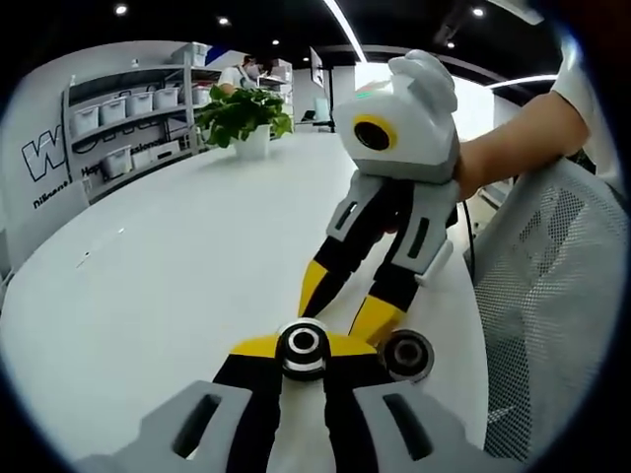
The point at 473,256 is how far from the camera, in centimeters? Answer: Depth: 19.1 cm.
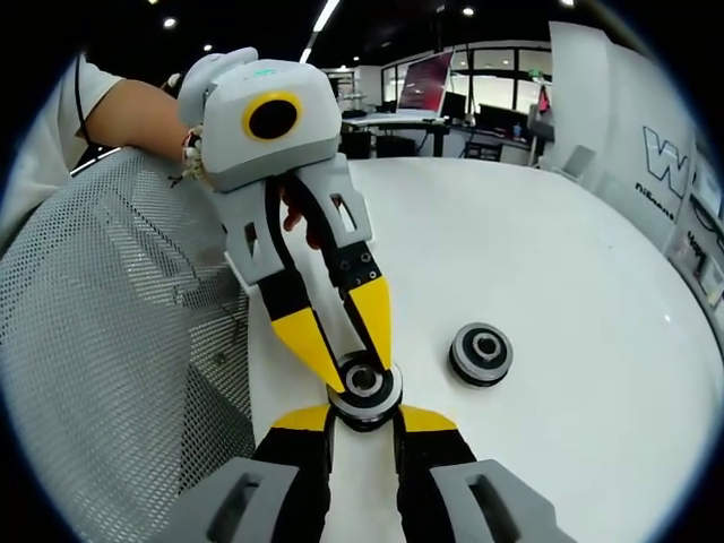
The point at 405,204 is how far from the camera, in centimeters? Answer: Depth: 32.5 cm.
